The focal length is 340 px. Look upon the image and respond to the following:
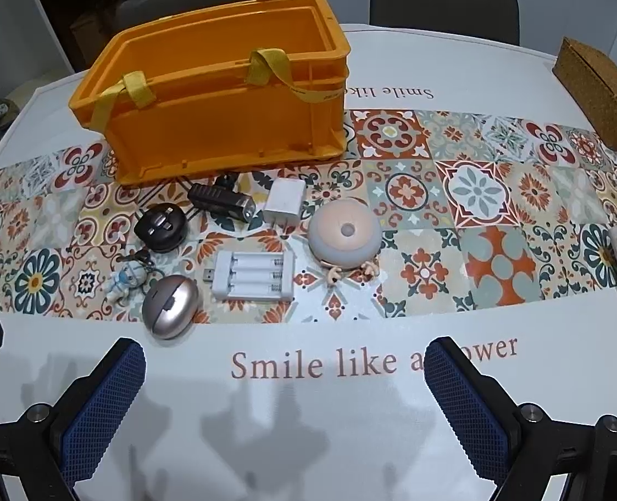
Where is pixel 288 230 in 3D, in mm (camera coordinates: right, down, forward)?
(-21, -21, 353)

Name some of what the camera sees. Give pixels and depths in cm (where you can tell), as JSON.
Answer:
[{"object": "black torch", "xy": [222, 200], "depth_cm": 34.0}, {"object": "woven box", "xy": [606, 95]}, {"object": "small figure keychain", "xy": [126, 279], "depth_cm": 30.4}, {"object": "white adapter", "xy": [285, 202], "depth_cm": 34.2}, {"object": "orange crate", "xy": [219, 109], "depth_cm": 31.3}, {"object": "black round cable reel", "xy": [162, 225]}]

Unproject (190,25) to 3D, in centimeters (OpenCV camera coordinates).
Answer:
(-15.2, -30.3, 36.1)

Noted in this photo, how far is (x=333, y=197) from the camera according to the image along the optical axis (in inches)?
14.63

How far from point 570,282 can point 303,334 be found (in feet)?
1.035

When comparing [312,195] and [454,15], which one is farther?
[454,15]

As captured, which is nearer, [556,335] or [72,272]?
[556,335]

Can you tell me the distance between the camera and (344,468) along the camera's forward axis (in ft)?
0.792

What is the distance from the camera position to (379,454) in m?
0.246

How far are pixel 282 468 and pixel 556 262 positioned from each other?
0.365m

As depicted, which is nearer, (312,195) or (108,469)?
(108,469)

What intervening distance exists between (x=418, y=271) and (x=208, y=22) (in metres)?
0.406

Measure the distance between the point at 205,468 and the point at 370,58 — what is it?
0.626 meters

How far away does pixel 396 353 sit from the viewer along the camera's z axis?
289 millimetres

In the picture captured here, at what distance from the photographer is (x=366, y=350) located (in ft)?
0.956

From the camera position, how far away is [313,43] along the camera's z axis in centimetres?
37.5

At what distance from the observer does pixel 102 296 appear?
0.321 metres

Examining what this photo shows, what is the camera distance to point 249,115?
0.329 metres
